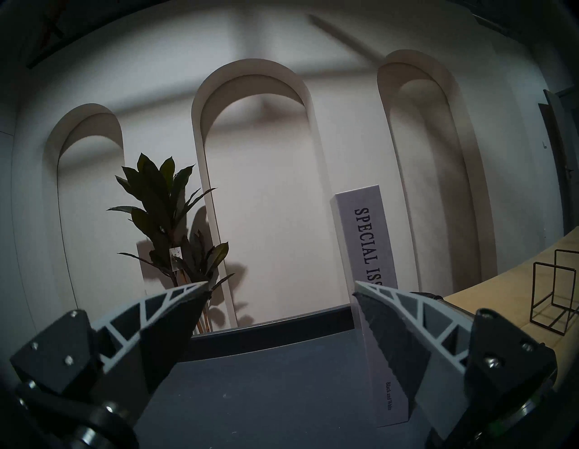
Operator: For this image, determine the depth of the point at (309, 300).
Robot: Around 159.2 centimeters.
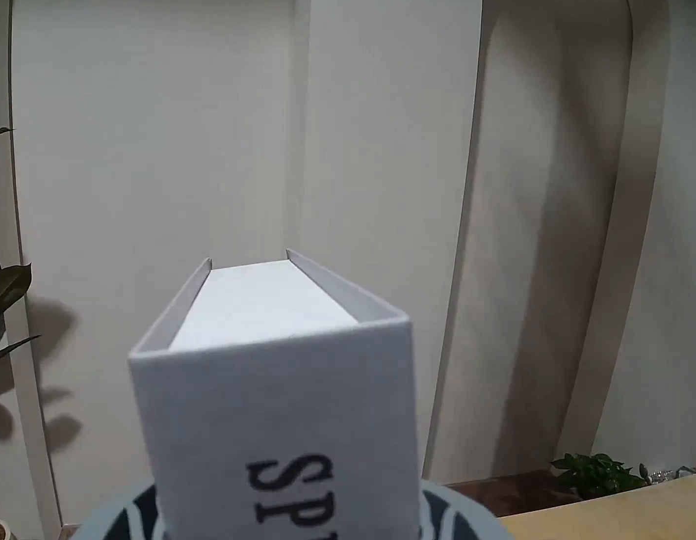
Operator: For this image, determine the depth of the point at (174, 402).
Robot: Around 7.2 centimeters.
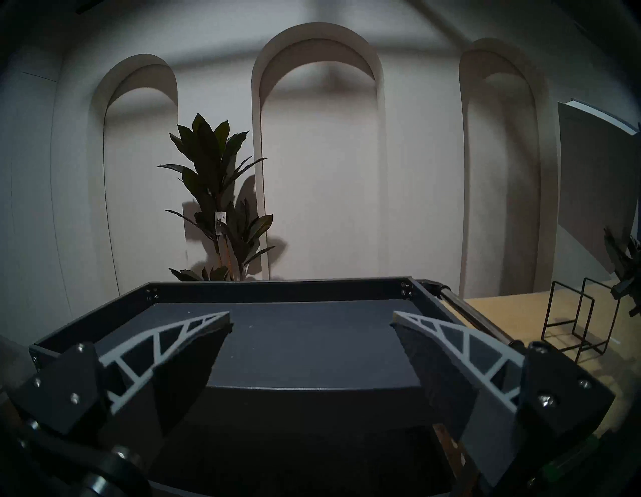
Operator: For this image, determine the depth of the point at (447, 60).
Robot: Around 131.5 centimeters.
